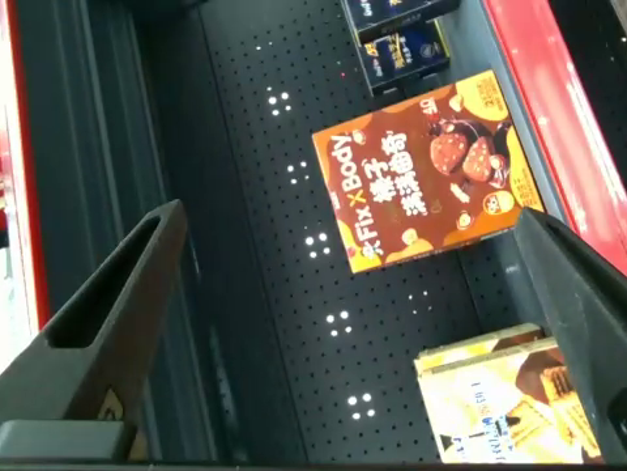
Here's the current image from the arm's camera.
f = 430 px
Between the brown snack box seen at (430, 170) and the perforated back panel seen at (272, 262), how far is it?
around 32.1 centimetres
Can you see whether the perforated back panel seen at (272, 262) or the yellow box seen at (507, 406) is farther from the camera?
the perforated back panel
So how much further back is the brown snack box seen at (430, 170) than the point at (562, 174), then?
around 5.8 centimetres
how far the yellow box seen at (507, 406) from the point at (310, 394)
around 31.0 centimetres
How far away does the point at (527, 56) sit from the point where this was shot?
around 32.7 centimetres
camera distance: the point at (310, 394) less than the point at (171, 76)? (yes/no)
yes
